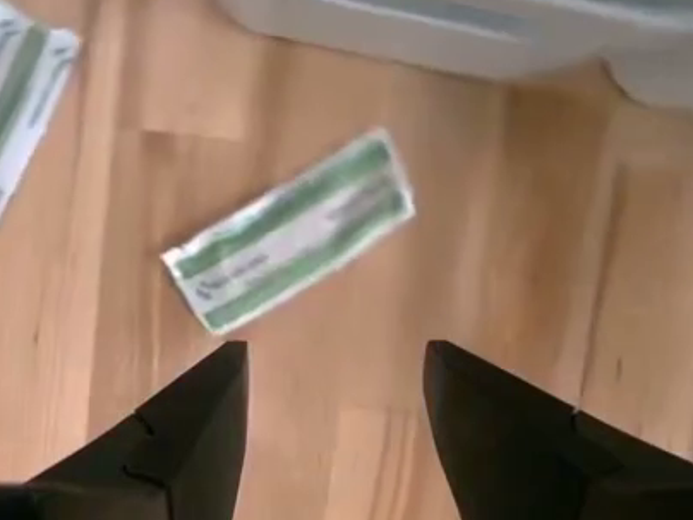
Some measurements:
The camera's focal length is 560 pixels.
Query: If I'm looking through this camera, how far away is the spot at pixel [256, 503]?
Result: 19.7 centimeters
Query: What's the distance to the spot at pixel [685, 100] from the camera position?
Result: 18.5 centimeters
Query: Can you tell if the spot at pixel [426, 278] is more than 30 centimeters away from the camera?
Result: no
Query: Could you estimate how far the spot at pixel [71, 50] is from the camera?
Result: 17.5 centimeters
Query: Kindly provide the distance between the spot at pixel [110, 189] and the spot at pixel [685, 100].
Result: 18.7 centimeters
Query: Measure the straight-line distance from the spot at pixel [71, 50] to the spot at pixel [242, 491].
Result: 16.3 centimeters
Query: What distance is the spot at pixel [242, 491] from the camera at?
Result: 19.6 centimeters
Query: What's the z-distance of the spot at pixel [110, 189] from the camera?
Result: 18.1 centimeters
